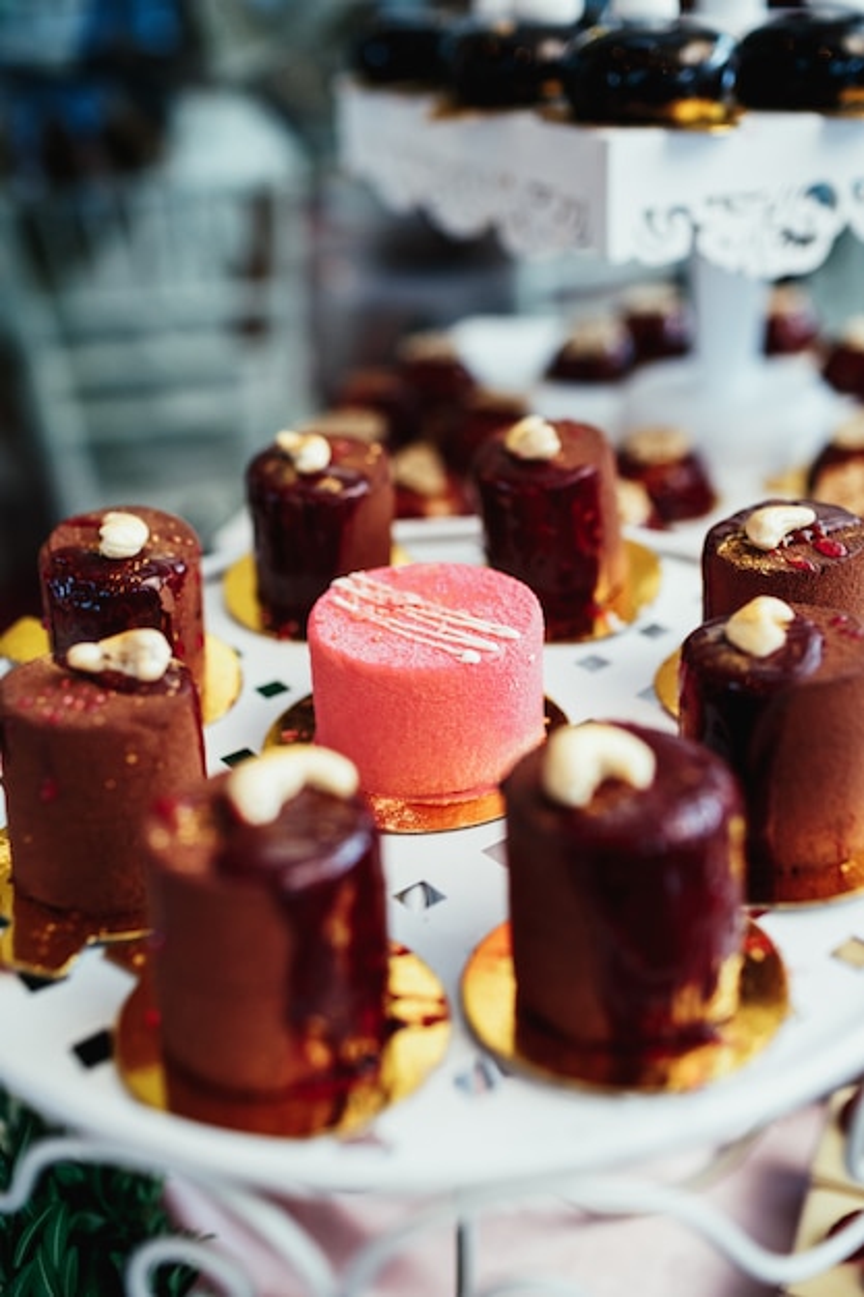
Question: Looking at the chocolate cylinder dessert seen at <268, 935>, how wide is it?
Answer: 4.6 cm

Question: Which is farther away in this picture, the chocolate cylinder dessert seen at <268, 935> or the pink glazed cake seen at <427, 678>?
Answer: the pink glazed cake

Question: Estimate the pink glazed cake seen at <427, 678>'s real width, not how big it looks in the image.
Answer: 6.2 cm

